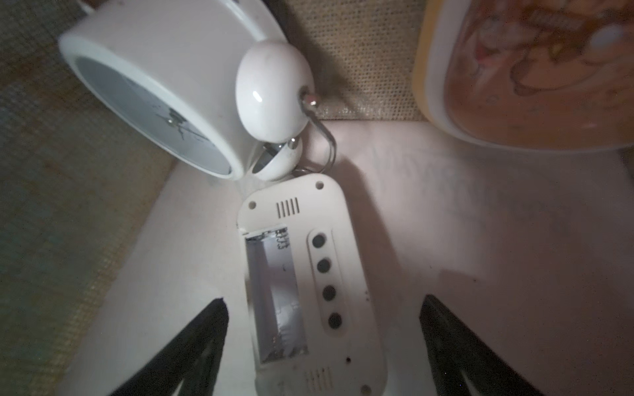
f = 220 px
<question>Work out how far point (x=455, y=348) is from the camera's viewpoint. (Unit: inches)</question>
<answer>approx. 2.9 inches</answer>
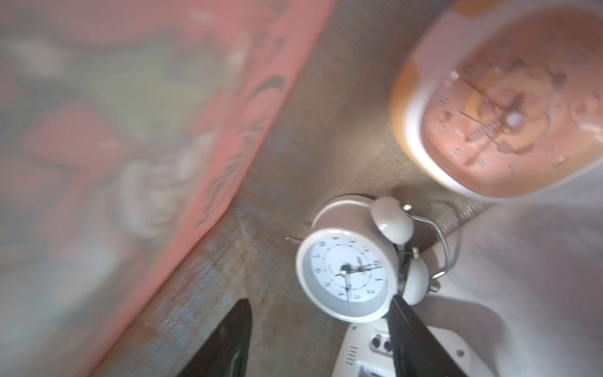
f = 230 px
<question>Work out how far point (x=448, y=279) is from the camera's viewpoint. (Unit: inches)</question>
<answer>approx. 6.4 inches</answer>
